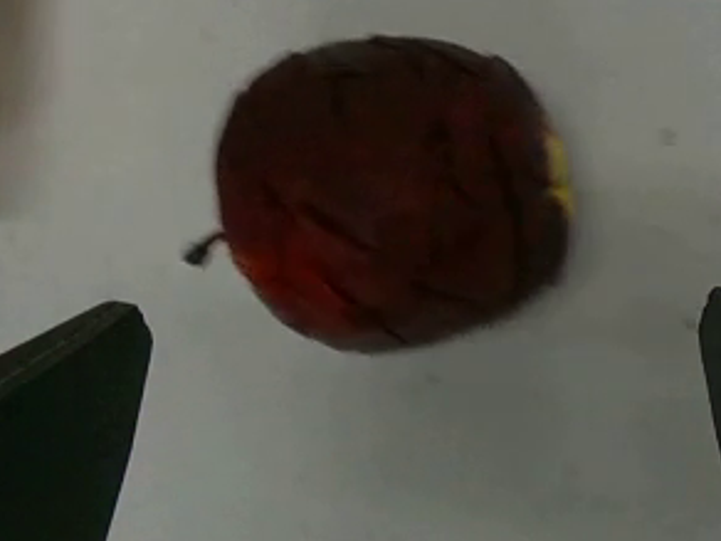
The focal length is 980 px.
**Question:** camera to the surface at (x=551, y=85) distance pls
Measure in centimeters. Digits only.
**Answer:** 21

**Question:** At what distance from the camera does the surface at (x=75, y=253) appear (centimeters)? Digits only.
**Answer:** 29

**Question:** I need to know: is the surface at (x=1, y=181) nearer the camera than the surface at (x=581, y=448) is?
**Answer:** No

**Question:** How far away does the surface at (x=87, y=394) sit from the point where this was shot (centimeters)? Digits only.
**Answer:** 13

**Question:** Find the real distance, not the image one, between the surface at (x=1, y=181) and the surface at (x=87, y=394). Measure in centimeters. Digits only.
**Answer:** 19

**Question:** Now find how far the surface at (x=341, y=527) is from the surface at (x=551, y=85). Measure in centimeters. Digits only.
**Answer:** 12

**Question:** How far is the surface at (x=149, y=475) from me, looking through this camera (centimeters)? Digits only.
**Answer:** 28

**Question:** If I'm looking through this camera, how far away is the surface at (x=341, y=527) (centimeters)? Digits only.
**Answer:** 25

